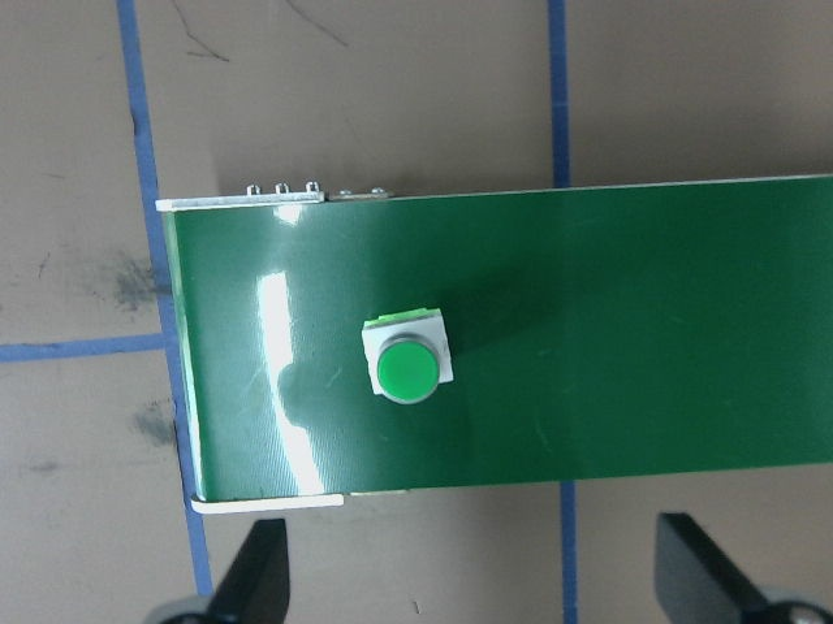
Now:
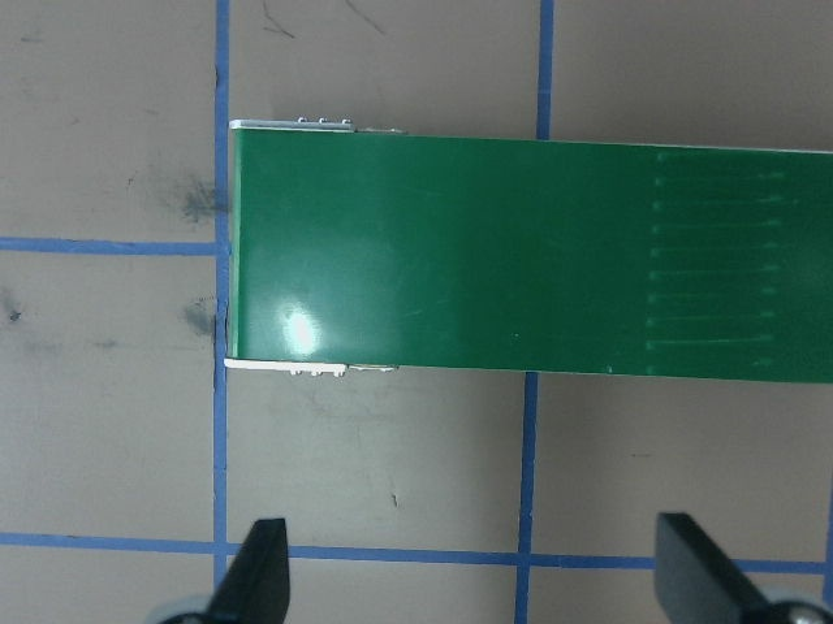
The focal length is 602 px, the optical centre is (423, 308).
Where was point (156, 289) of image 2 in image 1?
[96, 396]
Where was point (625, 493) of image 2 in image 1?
hidden
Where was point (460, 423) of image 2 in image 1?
[485, 514]
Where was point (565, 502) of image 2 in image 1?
[614, 587]
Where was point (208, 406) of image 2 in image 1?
[182, 526]
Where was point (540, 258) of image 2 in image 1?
[580, 341]
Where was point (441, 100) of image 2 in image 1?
[429, 128]
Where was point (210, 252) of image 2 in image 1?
[156, 346]
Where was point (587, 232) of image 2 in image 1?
[637, 303]
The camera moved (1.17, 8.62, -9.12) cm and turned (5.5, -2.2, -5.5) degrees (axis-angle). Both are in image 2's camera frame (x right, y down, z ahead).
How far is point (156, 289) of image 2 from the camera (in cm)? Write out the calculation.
Match in image 1: (96, 396)
Lens distortion: small
With the camera's turn undone = (96, 396) rotated by (-5.5, 2.2, 5.5) degrees = (111, 423)
Disparity in y = 423 - 289 = 134 px
Pixels from centre = 423 - 308 = 115 px
Depth = (focal length * move down - pixels from centre * move ahead) / disparity = (602 * 8.62 - 115 * (-9.12)) / 134 = (5189.24 - (-1048.8)) / 134 = 6238.04 / 134 = 46.6 cm
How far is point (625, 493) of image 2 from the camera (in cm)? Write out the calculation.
Match in image 1: hidden, so can't triangulate
Estimated depth: about 47.0 cm
